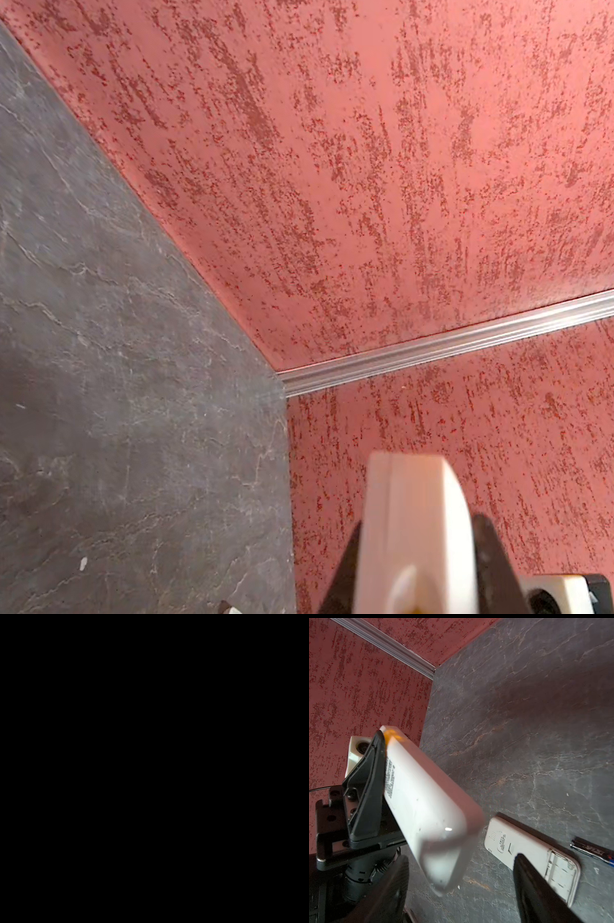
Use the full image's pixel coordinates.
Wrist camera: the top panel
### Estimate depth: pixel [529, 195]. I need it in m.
It's 0.556 meters away.

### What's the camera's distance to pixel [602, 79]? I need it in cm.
It's 41.5 centimeters away.

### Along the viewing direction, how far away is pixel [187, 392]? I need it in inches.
20.2 inches from the camera.

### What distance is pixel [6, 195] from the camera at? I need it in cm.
The depth is 33.6 centimeters.

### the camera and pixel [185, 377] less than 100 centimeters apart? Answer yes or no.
Yes

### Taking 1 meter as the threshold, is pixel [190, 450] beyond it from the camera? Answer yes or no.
No

